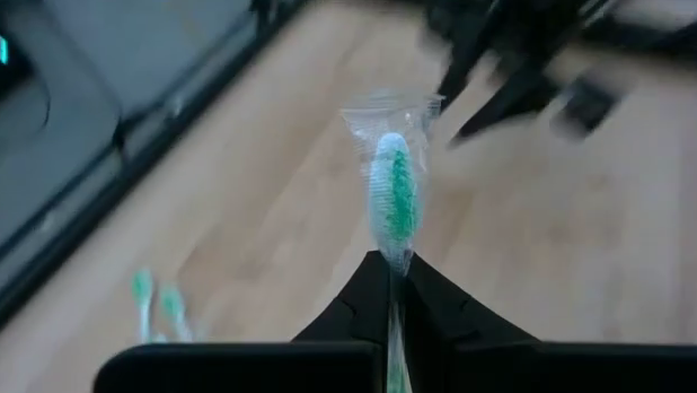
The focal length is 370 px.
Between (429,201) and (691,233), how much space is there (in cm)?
24.7

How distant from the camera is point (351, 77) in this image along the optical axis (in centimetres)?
49.4

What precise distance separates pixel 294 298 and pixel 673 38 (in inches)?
21.72

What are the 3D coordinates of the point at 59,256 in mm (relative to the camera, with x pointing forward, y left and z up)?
(370, 294, -61)

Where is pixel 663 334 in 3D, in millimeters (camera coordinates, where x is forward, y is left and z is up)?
(291, -259, -113)

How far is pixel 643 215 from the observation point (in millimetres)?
351

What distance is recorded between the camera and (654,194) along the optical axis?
0.361 meters

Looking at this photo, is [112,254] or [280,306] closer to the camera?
[280,306]

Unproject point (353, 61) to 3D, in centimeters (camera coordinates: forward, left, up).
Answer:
(51.1, -0.7, 18.8)

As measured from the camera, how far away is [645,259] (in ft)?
1.072

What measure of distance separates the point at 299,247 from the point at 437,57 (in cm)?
32.9

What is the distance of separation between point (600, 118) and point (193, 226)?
0.386 m

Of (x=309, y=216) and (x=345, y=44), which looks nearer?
(x=309, y=216)

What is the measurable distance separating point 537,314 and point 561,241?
79 millimetres

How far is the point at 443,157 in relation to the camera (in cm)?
40.8

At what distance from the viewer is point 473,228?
0.358m

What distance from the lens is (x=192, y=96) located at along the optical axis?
18.76 inches

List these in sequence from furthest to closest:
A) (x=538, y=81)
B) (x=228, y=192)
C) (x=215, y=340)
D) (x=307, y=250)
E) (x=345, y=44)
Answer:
(x=345, y=44) → (x=228, y=192) → (x=307, y=250) → (x=215, y=340) → (x=538, y=81)

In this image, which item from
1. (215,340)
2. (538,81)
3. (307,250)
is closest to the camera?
(538,81)

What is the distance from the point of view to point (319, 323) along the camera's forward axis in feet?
0.211

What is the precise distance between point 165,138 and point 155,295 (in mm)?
193

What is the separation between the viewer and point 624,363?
3.4 centimetres
